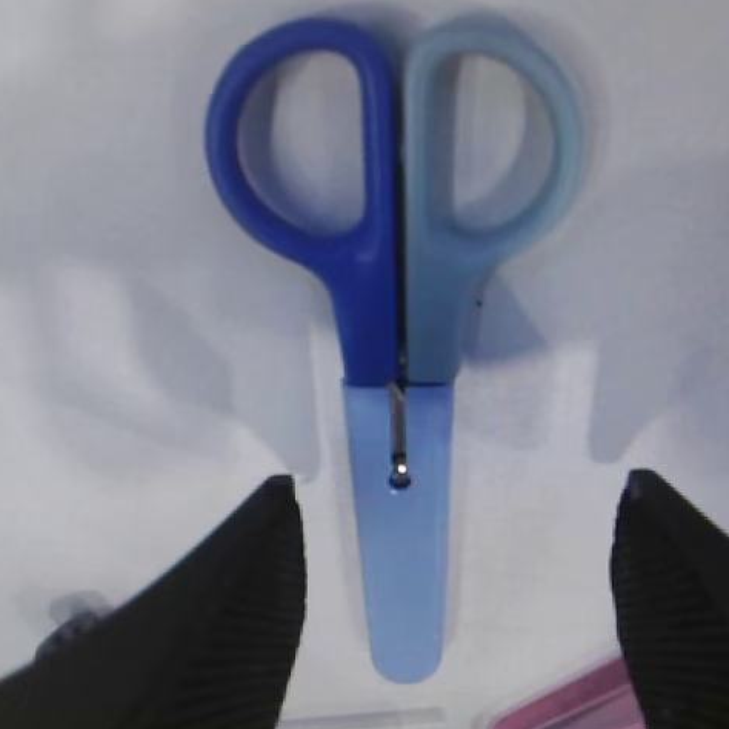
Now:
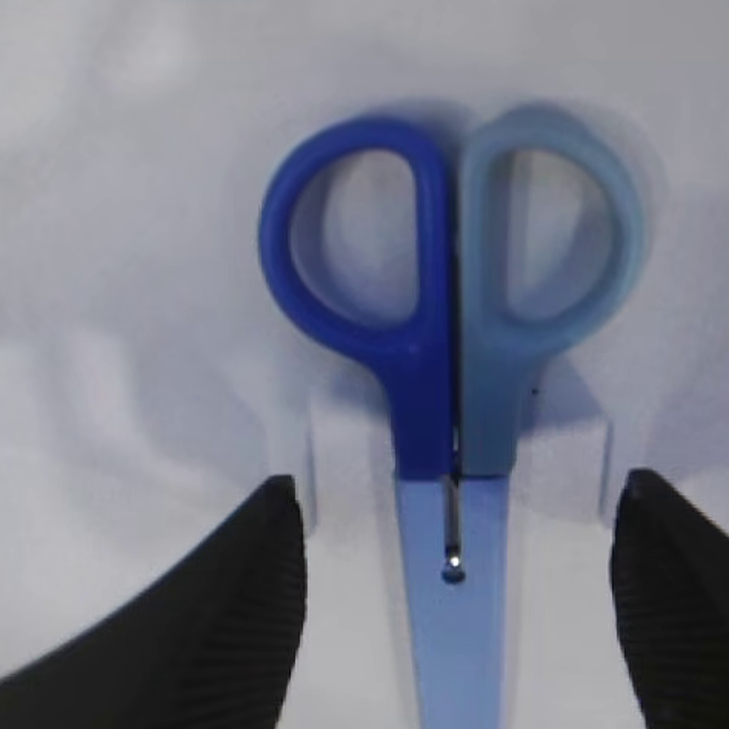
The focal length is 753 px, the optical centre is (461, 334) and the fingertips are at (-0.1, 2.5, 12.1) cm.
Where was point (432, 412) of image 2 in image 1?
[379, 320]
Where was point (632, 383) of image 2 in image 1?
[571, 297]
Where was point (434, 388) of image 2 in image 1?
[380, 295]
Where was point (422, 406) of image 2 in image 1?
[368, 313]
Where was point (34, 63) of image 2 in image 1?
out of view
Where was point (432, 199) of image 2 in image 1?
[378, 104]
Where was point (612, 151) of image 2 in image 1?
[555, 61]
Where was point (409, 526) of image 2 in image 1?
[357, 433]
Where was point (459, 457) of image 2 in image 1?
[405, 365]
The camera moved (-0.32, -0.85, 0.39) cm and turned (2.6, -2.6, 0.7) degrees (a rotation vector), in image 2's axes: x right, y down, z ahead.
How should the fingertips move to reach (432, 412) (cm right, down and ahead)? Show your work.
Same point in image 1: (379, 320)
Lens distortion: small
Without the rotation = (379, 320) rotated by (-2.6, 2.6, -0.7) degrees = (413, 355)
Parallax in y = 355 - 412 = -57 px
Pixels from centre = 355 - 334 = 21 px
Depth = (focal length * move down - pixels from centre * move ahead) / parallax = (753 * (-0.85) - 21 * 0.39) / (-57) = (-640.05 - 8.19) / (-57) = -648.24 / (-57) = 11.4 cm
Right of the camera = (x - centre x) * depth / focal length = (432 - 461) * 11.4 / 753 = -0.4 cm
Down from the camera = (y - centre y) * depth / focal length = (412 - 334) * 11.4 / 753 = 1.2 cm
From the fingertips = (right, down, depth) - fingertips = (-0.4, 1.2, 11.4) - (-0.1, 2.5, 12.1) = (-0.3, -1.3, -0.7) cm
If I closed now, would that point be between the fingertips? maybe
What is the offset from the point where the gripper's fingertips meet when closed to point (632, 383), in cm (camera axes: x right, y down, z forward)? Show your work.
Same point in image 1: (571, 297)
Lens distortion: small
Without the rotation = (571, 297) rotated by (-2.6, 2.6, -0.7) degrees = (606, 329)
Parallax in y = 329 - 383 = -54 px
Pixels from centre = 329 - 334 = -5 px
Depth = (focal length * move down - pixels from centre * move ahead) / parallax = (753 * (-0.85) - (-5) * 0.39) / (-54) = (-640.05 - (-1.95)) / (-54) = -638.1 / (-54) = 11.8 cm
Right of the camera = (x - centre x) * depth / focal length = (632 - 461) * 11.8 / 753 = 2.7 cm
Down from the camera = (y - centre y) * depth / focal length = (383 - 334) * 11.8 / 753 = 0.8 cm
From the fingertips = (right, down, depth) - fingertips = (2.7, 0.8, 11.8) - (-0.1, 2.5, 12.1) = (2.8, -1.7, -0.3) cm
If I closed now, would that point be between the fingertips? maybe
